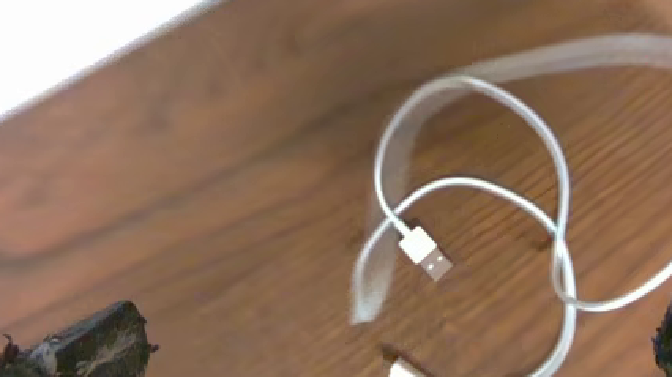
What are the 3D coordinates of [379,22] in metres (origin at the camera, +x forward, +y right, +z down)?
(0.293, 0.026, -0.096)

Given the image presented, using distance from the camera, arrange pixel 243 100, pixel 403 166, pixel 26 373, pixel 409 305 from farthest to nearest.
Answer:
pixel 243 100
pixel 403 166
pixel 409 305
pixel 26 373

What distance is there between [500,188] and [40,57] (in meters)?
0.258

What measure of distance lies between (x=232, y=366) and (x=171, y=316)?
0.040 metres

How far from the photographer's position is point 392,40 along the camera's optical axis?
28.8 centimetres

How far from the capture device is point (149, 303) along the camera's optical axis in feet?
0.865

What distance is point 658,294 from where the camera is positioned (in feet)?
0.755

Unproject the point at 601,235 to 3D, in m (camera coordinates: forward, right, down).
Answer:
(0.242, 0.132, 0.024)

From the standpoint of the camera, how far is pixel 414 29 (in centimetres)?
28.9

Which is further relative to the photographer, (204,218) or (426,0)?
(426,0)

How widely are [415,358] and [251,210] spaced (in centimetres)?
11.0

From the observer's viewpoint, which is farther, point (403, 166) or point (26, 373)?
point (403, 166)

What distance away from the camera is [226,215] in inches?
10.68

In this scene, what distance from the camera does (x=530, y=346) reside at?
233 millimetres

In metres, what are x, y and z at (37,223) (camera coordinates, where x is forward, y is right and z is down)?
(0.284, -0.155, 0.018)

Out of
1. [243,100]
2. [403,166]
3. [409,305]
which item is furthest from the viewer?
[243,100]

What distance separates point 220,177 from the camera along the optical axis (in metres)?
0.278

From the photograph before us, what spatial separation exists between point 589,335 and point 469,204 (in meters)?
0.083

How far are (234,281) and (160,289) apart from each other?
3.7 cm

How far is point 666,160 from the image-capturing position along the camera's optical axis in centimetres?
24.7

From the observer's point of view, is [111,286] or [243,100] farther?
[243,100]

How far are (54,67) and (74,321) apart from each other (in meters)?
0.142

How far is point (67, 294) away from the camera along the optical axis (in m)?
0.271
